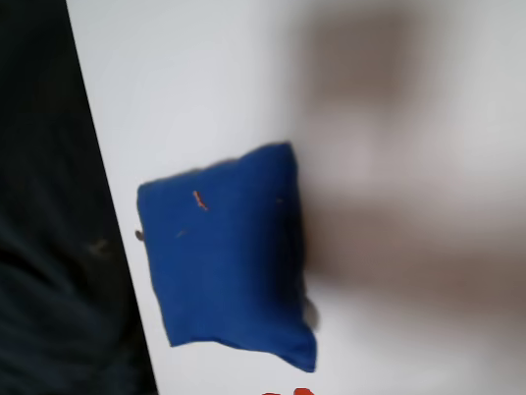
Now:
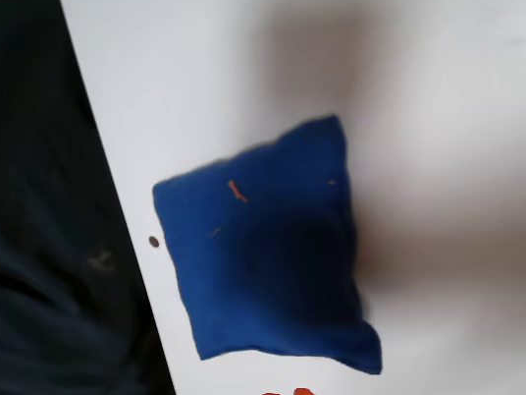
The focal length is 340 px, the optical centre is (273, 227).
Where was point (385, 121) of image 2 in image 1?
[331, 150]
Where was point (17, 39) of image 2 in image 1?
[31, 41]
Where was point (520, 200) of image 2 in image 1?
[443, 231]
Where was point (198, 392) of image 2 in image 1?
[174, 378]
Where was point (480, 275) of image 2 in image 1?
[411, 294]
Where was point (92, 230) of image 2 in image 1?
[91, 218]
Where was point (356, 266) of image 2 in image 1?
[308, 276]
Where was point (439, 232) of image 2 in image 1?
[376, 252]
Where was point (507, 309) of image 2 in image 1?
[435, 327]
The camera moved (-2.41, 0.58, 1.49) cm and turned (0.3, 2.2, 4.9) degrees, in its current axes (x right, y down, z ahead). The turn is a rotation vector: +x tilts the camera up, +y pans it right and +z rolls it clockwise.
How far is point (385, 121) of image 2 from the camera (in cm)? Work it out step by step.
In image 1: (331, 150)
Lens distortion: small
Corrected for the turn = (331, 150) rotated by (-0.3, -2.2, -4.9) degrees = (311, 148)
Shift in x = 311 − 385 = -74 px
Pixels from centre = 311 − 273 = 38 px
Depth = (focal length × move right − pixels from centre × move ahead) / shift = (340 × (-2.41) − 38 × 1.49) / (-74) = (-819.4 − 56.62) / (-74) = -876.02 / (-74) = 11.8 cm
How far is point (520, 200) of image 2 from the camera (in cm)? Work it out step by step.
In image 1: (443, 231)
Lens distortion: small
Corrected for the turn = (443, 231) rotated by (-0.3, -2.2, -4.9) degrees = (427, 219)
Shift in x = 427 − 520 = -93 px
Pixels from centre = 427 − 273 = 154 px
Depth = (focal length × move right − pixels from centre × move ahead) / shift = (340 × (-2.41) − 154 × 1.49) / (-93) = (-819.4 − 229.46) / (-93) = -1048.86 / (-93) = 11.3 cm
